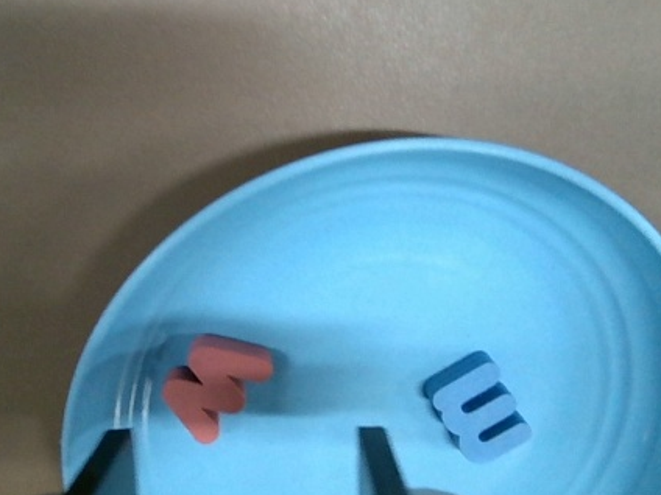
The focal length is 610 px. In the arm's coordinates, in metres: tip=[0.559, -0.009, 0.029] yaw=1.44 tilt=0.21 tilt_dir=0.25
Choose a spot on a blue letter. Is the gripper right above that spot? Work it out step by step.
Blue letter: at (477, 408)
Going straight down, the gripper lands at: (244, 410)
Offset right in the image ≈ 0.074 m
Offset up in the image ≈ -0.006 m
Image right, in the arm's axes = (cos(yaw), sin(yaw)) = (cos(1.44), sin(1.44)) = (0.130, 0.991)
Image up, in the arm's axes = (-sin(yaw), cos(yaw)) = (-0.991, 0.130)
Move = offset right × image right + offset up × image up = 0.074 × (0.130, 0.991) + (-0.006) × (-0.991, 0.130) = (0.016, 0.073) m
New position = tip + move = (0.559, -0.009) + (0.016, 0.073) = (0.575, 0.064) m
Distance to move = √(0.016² + 0.073²) = 0.075 m
Lined up (within 0.02 m)? 0.075 ≥ 0.02, so no
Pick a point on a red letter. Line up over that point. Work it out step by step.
Red letter: at (217, 388)
Going straight down, the gripper lands at: (244, 410)
Offset right in the image ≈ -0.008 m
Offset up in the image ≈ 0.008 m
Image right, in the arm's axes = (cos(yaw), sin(yaw)) = (cos(1.44), sin(1.44)) = (0.130, 0.991)
Image up, in the arm's axes = (-sin(yaw), cos(yaw)) = (-0.991, 0.130)
Move = offset right × image right + offset up × image up = -0.008 × (0.130, 0.991) + 0.008 × (-0.991, 0.130) = (-0.009, -0.007) m
New position = tip + move = (0.559, -0.009) + (-0.009, -0.007) = (0.550, -0.016) m
Distance to move = √((-0.009)² + (-0.007)²) = 0.011 m
Already lined up (within 0.02 m)? 0.011 < 0.02, so yes
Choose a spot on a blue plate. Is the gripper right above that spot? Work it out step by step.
Blue plate: at (407, 262)
Going straight down, the gripper lands at: (244, 410)
Offset right in the image ≈ 0.050 m
Offset up in the image ≈ 0.043 m
Image right, in the arm's axes = (cos(yaw), sin(yaw)) = (cos(1.44), sin(1.44)) = (0.130, 0.991)
Image up, in the arm's axes = (-sin(yaw), cos(yaw)) = (-0.991, 0.130)
Move = offset right × image right + offset up × image up = 0.050 × (0.130, 0.991) + 0.043 × (-0.991, 0.130) = (-0.036, 0.055) m
New position = tip + move = (0.559, -0.009) + (-0.036, 0.055) = (0.523, 0.046) m
Distance to move = √((-0.036)² + 0.055²) = 0.066 m
Lined up (within 0.02 m)? 0.066 ≥ 0.02, so no
